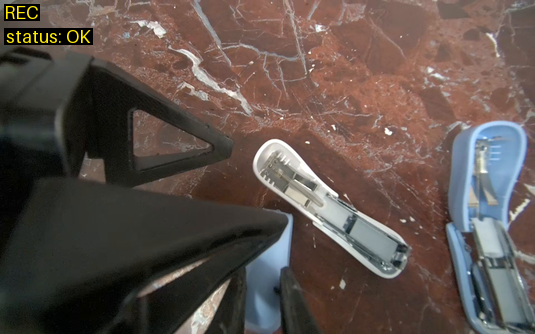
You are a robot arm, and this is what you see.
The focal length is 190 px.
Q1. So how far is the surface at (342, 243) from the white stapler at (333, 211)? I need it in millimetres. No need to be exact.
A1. 19

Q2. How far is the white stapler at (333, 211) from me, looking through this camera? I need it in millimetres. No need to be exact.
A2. 123

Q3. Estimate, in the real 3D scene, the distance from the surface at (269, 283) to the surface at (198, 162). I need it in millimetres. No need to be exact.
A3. 82

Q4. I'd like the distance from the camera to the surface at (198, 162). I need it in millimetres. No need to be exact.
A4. 129

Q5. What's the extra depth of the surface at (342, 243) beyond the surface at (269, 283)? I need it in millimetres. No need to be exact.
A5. 21

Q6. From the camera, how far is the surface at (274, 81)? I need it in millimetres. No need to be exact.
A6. 179

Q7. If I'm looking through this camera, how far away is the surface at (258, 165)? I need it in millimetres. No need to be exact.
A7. 112

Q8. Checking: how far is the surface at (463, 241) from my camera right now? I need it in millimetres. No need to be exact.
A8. 116

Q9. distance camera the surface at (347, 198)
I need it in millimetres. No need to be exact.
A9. 139

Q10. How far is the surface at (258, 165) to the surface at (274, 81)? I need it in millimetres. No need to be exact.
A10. 103

